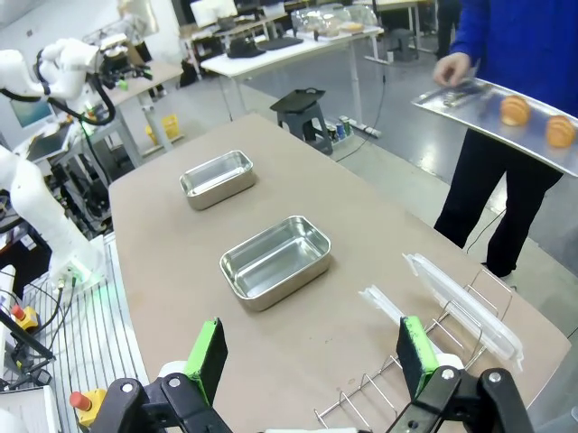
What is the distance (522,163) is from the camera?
780 mm

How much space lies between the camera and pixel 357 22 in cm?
181.8

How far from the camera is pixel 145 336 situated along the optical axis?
0.560 metres

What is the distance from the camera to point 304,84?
369.4cm

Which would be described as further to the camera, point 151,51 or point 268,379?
point 151,51

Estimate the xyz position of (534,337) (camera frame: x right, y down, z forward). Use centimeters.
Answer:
(39.0, 17.9, 39.5)

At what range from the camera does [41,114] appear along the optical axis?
7.705 ft

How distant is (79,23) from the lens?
3.786m

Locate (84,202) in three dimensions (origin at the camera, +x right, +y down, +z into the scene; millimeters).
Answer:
(-1565, -172, 2171)

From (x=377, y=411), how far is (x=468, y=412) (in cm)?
37.1

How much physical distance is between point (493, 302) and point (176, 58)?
18.498 ft

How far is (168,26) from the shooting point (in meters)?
4.395

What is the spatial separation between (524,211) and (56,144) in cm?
266.4

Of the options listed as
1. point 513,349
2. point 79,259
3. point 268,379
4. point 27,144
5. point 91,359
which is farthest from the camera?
point 27,144

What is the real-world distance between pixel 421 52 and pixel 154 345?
195.89 inches

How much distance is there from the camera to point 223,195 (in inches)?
31.54

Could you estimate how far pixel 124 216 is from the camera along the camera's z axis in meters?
0.862

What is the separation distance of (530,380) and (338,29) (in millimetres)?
2026

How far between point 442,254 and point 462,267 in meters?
0.046

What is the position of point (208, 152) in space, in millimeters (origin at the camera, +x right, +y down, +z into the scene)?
(-261, -236, 1021)

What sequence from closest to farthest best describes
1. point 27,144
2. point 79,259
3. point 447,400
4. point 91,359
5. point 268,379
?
point 447,400, point 268,379, point 91,359, point 79,259, point 27,144

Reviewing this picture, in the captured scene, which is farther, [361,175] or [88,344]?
[361,175]

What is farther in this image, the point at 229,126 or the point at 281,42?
the point at 281,42
